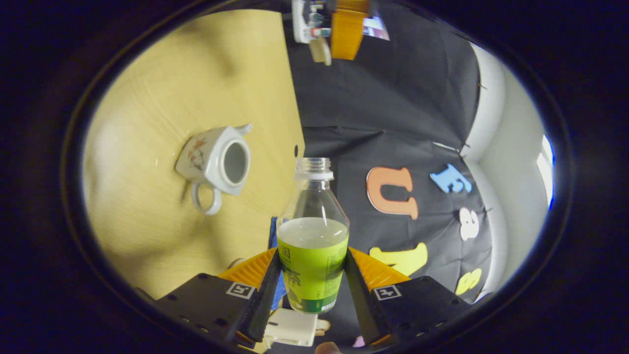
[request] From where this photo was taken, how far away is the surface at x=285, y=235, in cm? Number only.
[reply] 10.8
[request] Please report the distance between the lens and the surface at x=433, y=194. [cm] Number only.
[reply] 75.6
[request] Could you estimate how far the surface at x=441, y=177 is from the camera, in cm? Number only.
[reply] 83.9
